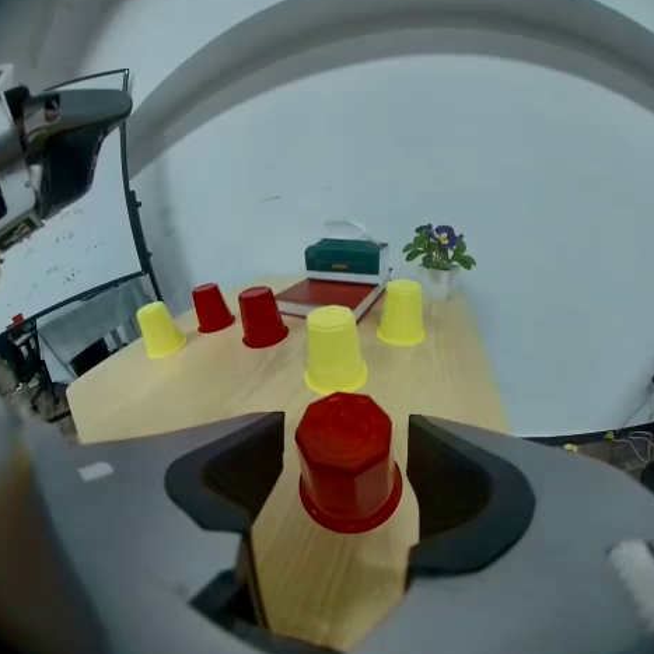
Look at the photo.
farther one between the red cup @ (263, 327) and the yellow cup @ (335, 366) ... the red cup
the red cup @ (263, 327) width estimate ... 5.1 cm
